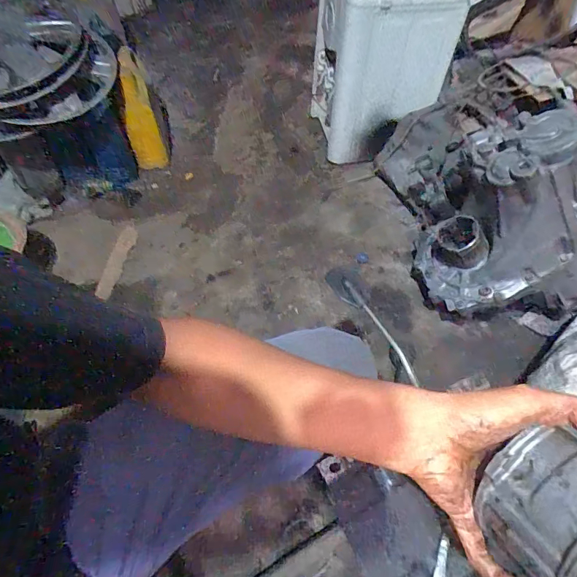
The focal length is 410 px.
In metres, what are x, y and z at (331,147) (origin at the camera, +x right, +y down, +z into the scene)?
(0.153, -0.496, 1.428)

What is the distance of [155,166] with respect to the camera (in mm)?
1219

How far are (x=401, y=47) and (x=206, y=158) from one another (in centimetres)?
64.4

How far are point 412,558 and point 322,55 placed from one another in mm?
1232

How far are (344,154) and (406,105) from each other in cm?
24.8

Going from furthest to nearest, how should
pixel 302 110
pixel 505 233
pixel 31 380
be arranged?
pixel 302 110, pixel 505 233, pixel 31 380

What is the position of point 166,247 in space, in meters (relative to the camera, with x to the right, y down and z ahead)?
(-0.333, -0.112, 1.107)

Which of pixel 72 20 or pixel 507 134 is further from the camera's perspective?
pixel 72 20

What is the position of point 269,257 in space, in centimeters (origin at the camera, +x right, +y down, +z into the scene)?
(-5.0, -8.3, 108.8)

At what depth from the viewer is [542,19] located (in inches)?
45.02

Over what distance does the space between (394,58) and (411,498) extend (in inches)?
45.74

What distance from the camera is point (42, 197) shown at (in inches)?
43.25

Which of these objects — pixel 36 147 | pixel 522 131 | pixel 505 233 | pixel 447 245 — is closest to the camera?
pixel 522 131

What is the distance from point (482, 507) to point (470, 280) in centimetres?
64.5

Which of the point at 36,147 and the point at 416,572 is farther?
the point at 36,147

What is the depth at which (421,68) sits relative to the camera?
3.901 feet

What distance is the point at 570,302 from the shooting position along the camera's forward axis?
876mm

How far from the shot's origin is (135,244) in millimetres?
1104

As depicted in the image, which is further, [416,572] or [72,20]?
[72,20]

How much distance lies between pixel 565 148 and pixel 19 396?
80.5 centimetres

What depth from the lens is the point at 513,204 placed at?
0.768 metres

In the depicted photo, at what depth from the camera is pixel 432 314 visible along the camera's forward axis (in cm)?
100.3

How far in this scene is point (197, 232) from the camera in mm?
1125
